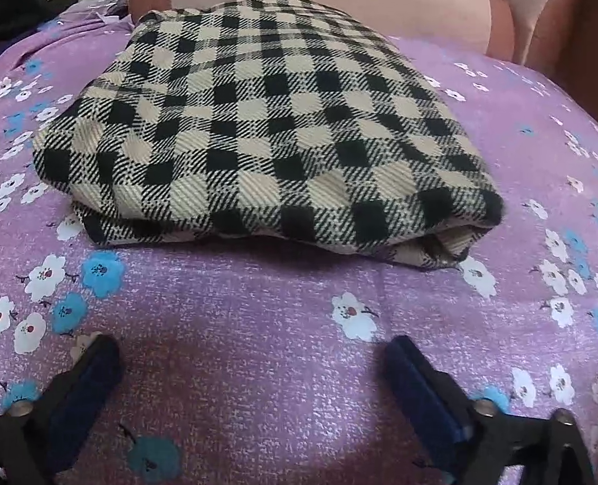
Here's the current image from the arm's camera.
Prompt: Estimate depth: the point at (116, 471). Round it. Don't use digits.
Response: Eight centimetres

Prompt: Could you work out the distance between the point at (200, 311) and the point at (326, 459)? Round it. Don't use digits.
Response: Seven centimetres

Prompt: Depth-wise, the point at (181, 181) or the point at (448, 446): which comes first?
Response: The point at (448, 446)

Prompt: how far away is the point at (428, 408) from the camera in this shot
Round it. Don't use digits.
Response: Eight centimetres

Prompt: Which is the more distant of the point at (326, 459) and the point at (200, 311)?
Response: The point at (200, 311)

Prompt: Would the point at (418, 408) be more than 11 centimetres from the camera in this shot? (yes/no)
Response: No

